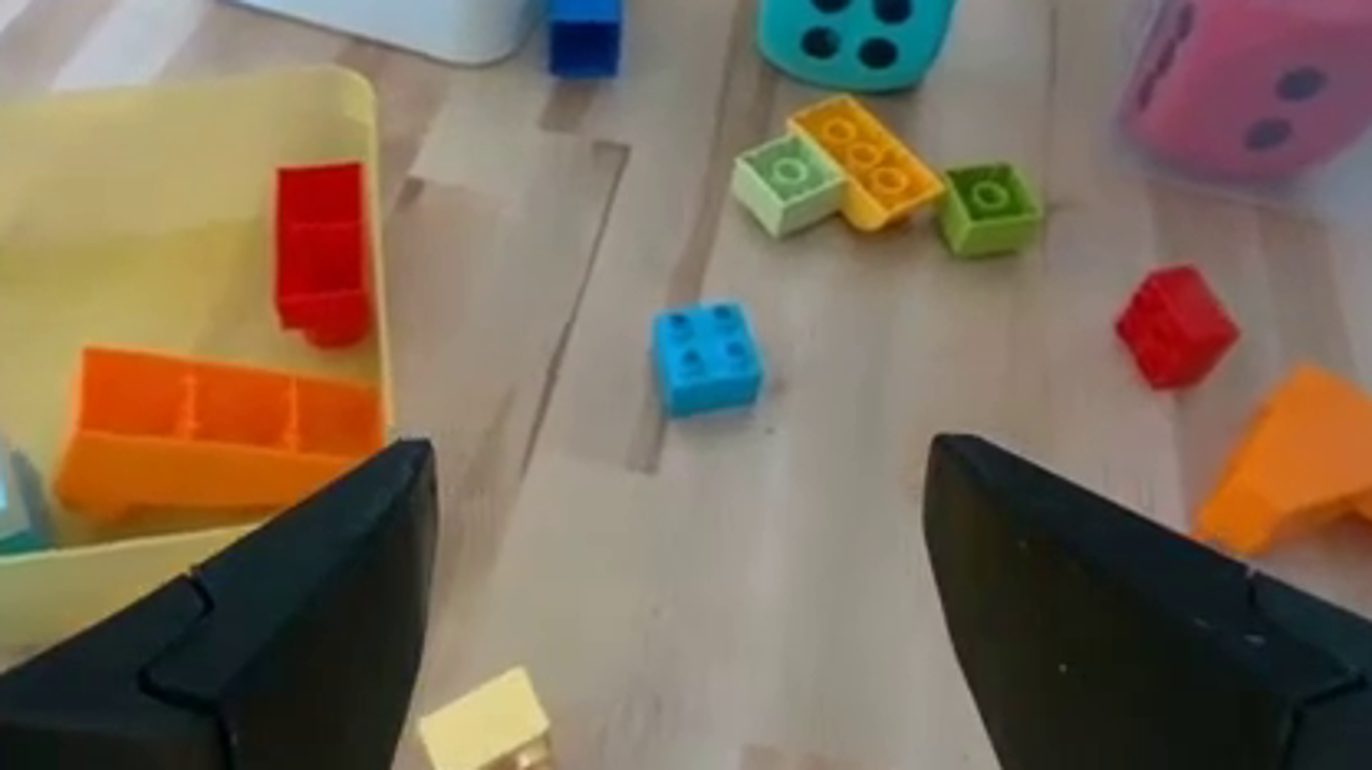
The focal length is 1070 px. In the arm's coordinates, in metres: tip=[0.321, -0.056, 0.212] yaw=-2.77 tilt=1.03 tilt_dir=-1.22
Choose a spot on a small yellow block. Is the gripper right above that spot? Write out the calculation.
Small yellow block: pixel (488, 732)
Going straight down, the gripper lands: below the image
Error right in the image ~ -0.032 m
Error up in the image ~ 0.032 m
Image right, in the arm's axes = (cos(yaw), sin(yaw)) = (cos(-2.77), sin(-2.77)) = (-0.932, -0.363)
Image up, in the arm's axes = (-sin(yaw), cos(yaw)) = (0.363, -0.932)
Move = error right * image right + error up * image up = -0.032 * (-0.932, -0.363) + 0.032 * (0.363, -0.932) = (0.041, -0.018) m
New position = tip + move = (0.321, -0.056) + (0.041, -0.018) = (0.362, -0.074) m
Length of the move = sqrt(0.041**2 + (-0.018)**2) = 0.045 m
Lined up (within 0.02 m)? 0.045 >= 0.02, so no
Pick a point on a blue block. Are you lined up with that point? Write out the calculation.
Blue block: pixel (705, 353)
Going straight down, the gripper lands: below the image
Error right in the image ~ 0.035 m
Error up in the image ~ 0.164 m
Image right, in the arm's axes = (cos(yaw), sin(yaw)) = (cos(-2.77), sin(-2.77)) = (-0.932, -0.363)
Image up, in the arm's axes = (-sin(yaw), cos(yaw)) = (0.363, -0.932)
Move = error right * image right + error up * image up = 0.035 * (-0.932, -0.363) + 0.164 * (0.363, -0.932) = (0.027, -0.166) m
New position = tip + move = (0.321, -0.056) + (0.027, -0.166) = (0.348, -0.222) m
Length of the move = sqrt(0.027**2 + (-0.166)**2) = 0.168 m
Lined up (within 0.02 m)? 0.168 >= 0.02, so no
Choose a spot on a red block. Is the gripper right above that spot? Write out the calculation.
Red block: pixel (1172, 327)
Going straight down, the gripper lands: below the image
Error right in the image ~ 0.203 m
Error up in the image ~ 0.174 m
Image right, in the arm's axes = (cos(yaw), sin(yaw)) = (cos(-2.77), sin(-2.77)) = (-0.932, -0.363)
Image up, in the arm's axes = (-sin(yaw), cos(yaw)) = (0.363, -0.932)
Move = error right * image right + error up * image up = 0.203 * (-0.932, -0.363) + 0.174 * (0.363, -0.932) = (-0.126, -0.236) m
New position = tip + move = (0.321, -0.056) + (-0.126, -0.236) = (0.195, -0.292) m
Length of the move = sqrt((-0.126)**2 + (-0.236)**2) = 0.268 m
Lined up (within 0.02 m)? 0.268 >= 0.02, so no
